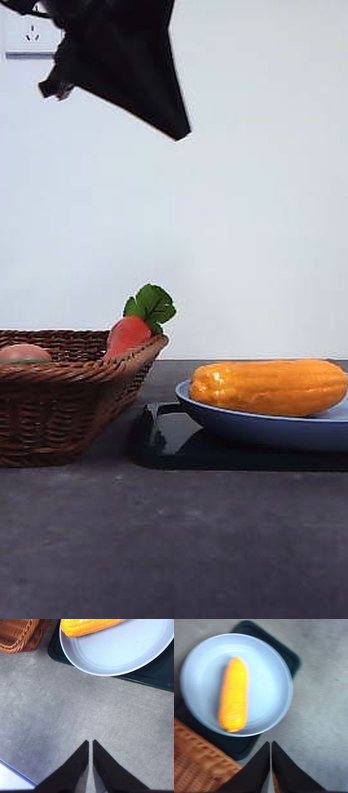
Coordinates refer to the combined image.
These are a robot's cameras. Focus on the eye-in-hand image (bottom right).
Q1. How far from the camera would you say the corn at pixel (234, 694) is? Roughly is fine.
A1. Depth: 0.29 m.

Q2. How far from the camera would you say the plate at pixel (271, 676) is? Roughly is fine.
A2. Depth: 0.36 m.

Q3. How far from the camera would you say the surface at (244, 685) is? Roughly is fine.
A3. Depth: 0.30 m.

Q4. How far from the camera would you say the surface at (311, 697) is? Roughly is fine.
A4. Depth: 0.38 m.

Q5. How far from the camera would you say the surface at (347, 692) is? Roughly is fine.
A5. Depth: 0.40 m.

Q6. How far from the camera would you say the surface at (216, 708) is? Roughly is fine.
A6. Depth: 0.32 m.

